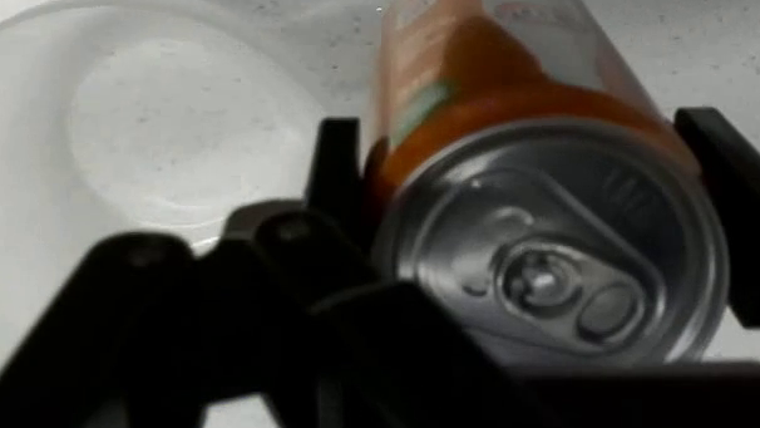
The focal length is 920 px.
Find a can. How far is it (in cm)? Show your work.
Position in the image: (549, 224)
Edges: (368, 179), (685, 148)
Size in pixels = sqrt((685 - 368)^2 + (179 - 148)^2) = 319 px
Physical size ≈ 4.6 cm
Distance = focal length * physical size / size in pixels = 920 * 4.6 / 319 = 13.3 cm
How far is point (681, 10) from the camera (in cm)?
43.6
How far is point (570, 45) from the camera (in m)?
0.156
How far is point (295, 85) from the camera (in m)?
0.449
